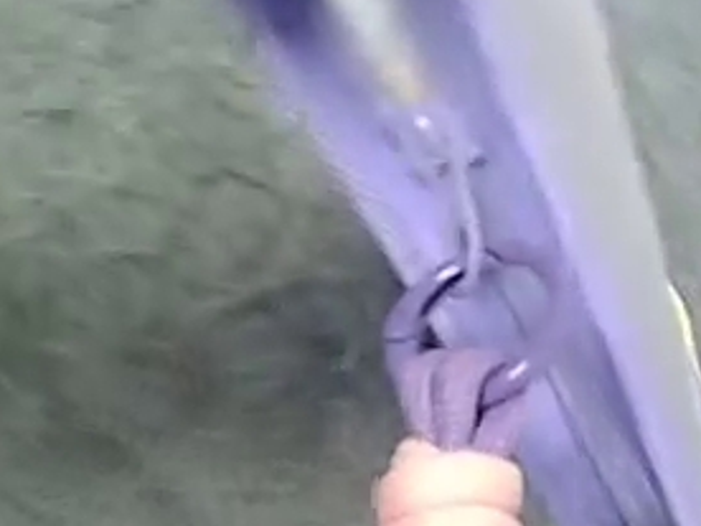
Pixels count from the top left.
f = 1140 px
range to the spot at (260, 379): 316 mm
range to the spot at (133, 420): 305 mm
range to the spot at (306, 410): 314 mm
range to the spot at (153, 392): 308 mm
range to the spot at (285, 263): 332 mm
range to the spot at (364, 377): 322 mm
